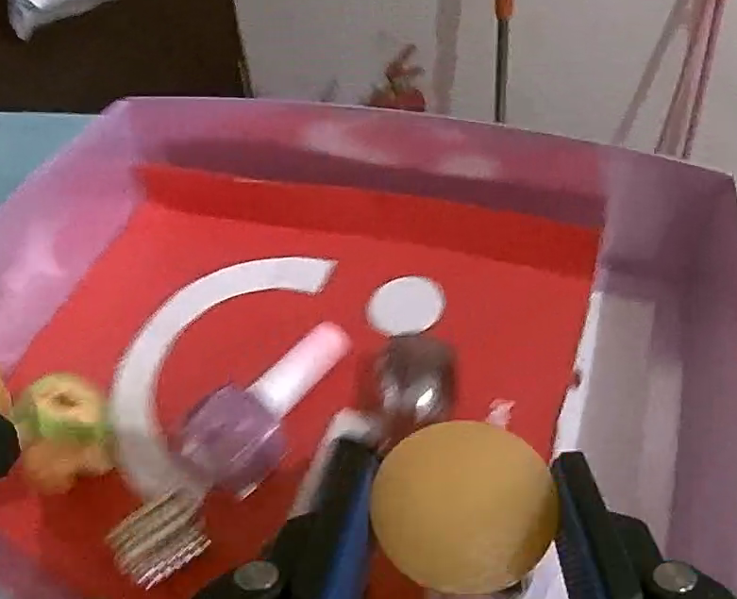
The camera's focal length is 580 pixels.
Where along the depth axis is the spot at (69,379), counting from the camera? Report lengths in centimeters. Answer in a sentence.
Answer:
The spot at (69,379) sits 21.5 centimeters from the camera.
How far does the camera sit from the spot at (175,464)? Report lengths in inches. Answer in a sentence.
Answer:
The distance from the camera to the spot at (175,464) is 8.5 inches.
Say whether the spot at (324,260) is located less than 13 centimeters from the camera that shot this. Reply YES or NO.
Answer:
NO
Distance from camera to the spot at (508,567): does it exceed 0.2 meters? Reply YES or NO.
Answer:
NO
